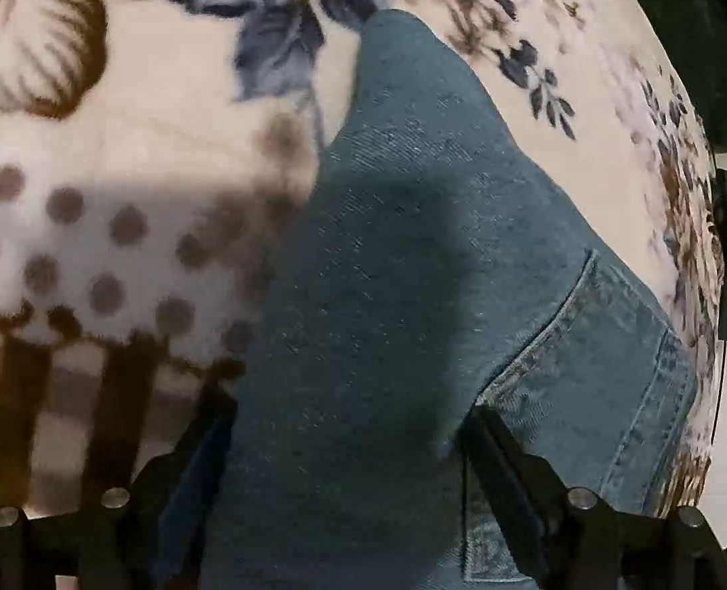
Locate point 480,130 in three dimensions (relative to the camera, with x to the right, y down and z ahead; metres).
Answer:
(0.042, -0.058, 0.134)

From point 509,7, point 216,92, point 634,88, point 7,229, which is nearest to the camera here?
point 7,229

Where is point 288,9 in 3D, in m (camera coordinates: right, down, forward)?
(-0.025, -0.103, 0.120)

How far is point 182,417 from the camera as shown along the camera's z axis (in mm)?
99

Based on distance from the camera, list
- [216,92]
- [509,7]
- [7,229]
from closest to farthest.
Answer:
[7,229] → [216,92] → [509,7]

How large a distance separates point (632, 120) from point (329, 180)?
301 mm

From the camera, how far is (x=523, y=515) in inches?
3.03

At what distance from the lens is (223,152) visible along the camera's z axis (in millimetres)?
108

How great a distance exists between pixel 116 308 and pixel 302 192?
6.3cm

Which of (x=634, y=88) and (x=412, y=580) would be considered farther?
(x=634, y=88)

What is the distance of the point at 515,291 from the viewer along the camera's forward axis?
140 millimetres

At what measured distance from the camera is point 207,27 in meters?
0.11

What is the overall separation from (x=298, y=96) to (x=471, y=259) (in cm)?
7.7

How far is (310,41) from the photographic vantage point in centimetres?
12.4

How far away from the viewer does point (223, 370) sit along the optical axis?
0.347 ft

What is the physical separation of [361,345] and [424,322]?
21 millimetres

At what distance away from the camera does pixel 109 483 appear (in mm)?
87

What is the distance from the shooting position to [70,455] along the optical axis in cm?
8.2

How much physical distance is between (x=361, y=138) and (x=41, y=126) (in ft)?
0.32

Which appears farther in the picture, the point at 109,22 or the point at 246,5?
the point at 246,5

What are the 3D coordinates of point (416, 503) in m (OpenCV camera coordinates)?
(0.017, 0.064, 0.115)

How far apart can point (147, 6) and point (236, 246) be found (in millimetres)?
89

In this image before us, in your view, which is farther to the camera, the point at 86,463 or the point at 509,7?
the point at 509,7
